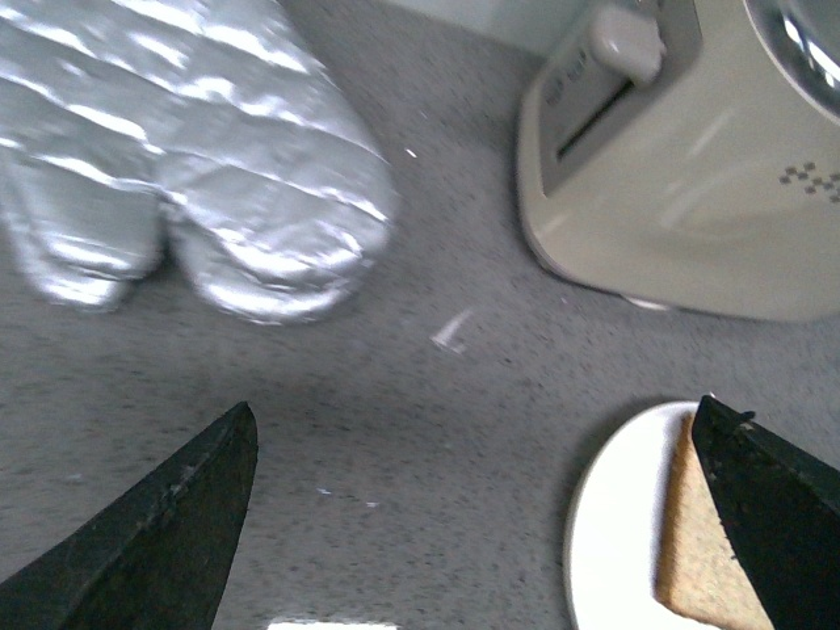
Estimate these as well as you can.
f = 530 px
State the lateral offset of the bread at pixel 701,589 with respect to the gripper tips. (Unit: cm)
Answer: right by 14.0 centimetres
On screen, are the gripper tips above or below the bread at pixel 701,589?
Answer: above
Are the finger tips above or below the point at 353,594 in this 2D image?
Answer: above
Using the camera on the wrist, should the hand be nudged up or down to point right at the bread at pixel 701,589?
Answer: down
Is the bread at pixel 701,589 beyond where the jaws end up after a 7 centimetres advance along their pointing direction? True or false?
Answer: true
